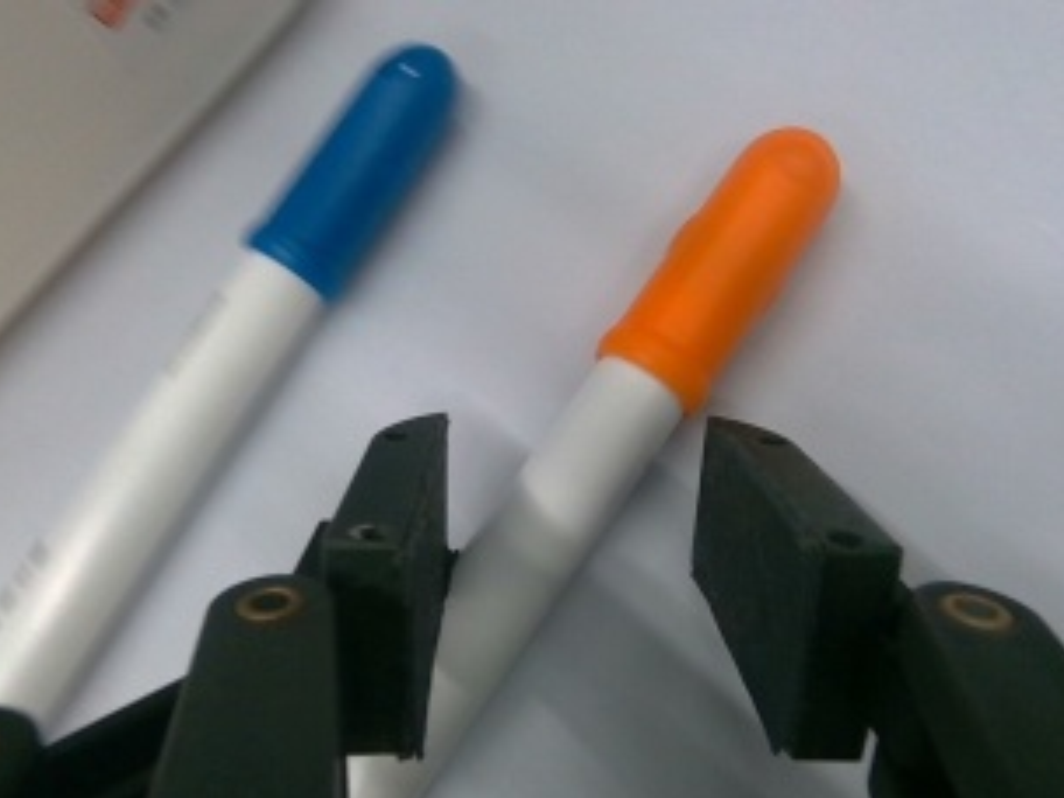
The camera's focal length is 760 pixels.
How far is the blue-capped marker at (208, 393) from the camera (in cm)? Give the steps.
Real size ≈ 1.4 cm
Edge pixels: (170, 367), (245, 419)
Apparent size = sqrt((245 - 170)^2 + (419 - 367)^2) = 91 px
Depth = focal length * real size / apparent size = 760 * 1.4 / 91 = 11.7 cm
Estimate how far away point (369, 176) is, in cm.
12.4
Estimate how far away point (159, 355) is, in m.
0.134
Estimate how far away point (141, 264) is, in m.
0.140
